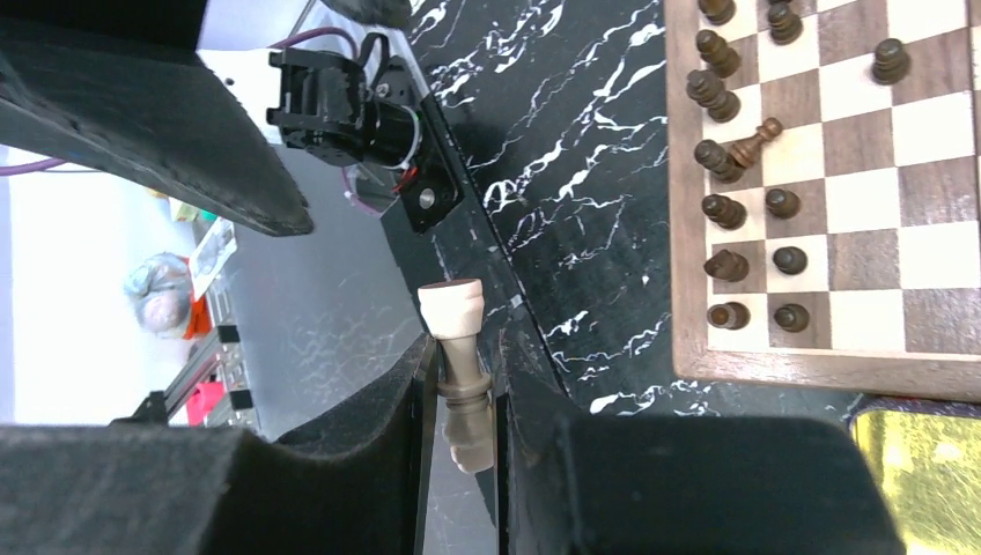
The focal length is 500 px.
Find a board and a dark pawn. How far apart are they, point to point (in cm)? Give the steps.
Board: pixel (873, 153), depth ≈ 25.3 cm
Dark pawn: pixel (890, 66), depth ≈ 24.1 cm
Gap across the image ≈ 3.9 cm
Depth gap = 25.3 - 24.1 = 1.2 cm
Total distance = sqrt(gap across the image^2 + depth gap^2) = sqrt(3.9^2 + 1.2^2) = 4.1 cm
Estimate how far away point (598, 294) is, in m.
0.378
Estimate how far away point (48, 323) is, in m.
1.052
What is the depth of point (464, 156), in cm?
47.6
